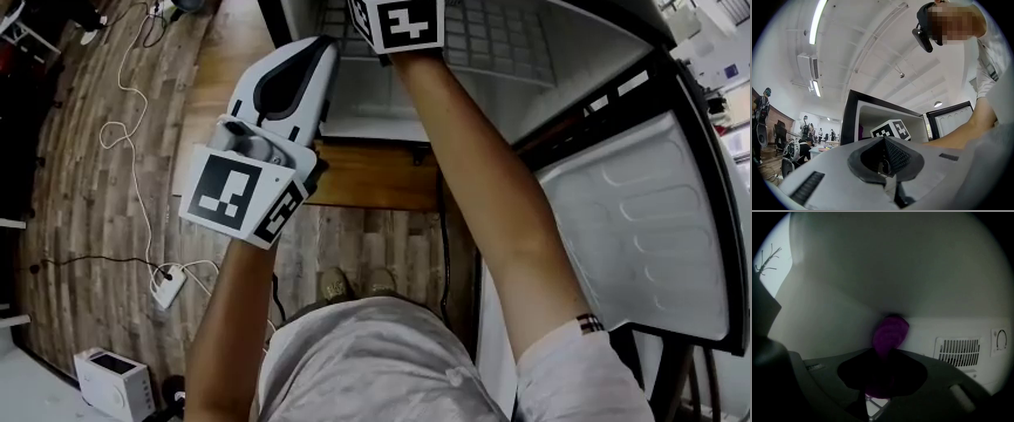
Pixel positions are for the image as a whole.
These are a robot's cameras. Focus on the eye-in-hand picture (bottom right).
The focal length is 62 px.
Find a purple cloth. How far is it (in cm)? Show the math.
Position in the image: (890, 331)
Edge pixels: (876, 351), (903, 318)
Apparent size = √((903 − 876)² + (351 − 318)²) = 43 px
True size ≈ 7.8 cm
Distance from the camera = focal length × true size / apparent size = 62 × 7.8 / 43 = 11.2 cm
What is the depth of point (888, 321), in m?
0.116
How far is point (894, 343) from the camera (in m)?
0.103
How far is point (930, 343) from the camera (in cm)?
9.1
